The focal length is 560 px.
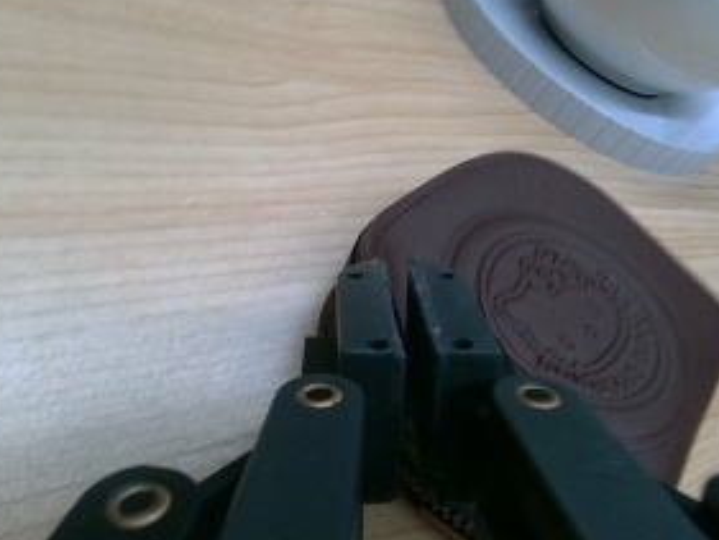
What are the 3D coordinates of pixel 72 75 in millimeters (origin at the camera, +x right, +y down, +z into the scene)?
(-77, -52, 147)

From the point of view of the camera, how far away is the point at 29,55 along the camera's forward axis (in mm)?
144

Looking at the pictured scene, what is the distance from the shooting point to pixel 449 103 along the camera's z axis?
21.7cm

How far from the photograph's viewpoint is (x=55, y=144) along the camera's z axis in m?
0.132

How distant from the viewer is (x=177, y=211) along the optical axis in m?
0.136

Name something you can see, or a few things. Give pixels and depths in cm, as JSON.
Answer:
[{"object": "small pouch", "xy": [566, 316], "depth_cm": 15.5}]

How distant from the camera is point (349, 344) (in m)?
0.080

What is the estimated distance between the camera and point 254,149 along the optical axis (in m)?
0.159

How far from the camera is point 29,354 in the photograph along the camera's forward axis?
0.341 ft

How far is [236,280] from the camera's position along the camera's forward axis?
13.3cm

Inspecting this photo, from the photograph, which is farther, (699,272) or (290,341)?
(699,272)

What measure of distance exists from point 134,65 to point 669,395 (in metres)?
0.175

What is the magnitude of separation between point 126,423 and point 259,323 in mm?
36

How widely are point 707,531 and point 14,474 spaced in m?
0.102

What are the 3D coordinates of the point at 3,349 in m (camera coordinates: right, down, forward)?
(-0.068, 0.015, 0.103)

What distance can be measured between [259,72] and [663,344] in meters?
0.150

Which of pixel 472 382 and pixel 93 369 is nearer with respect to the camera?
pixel 472 382
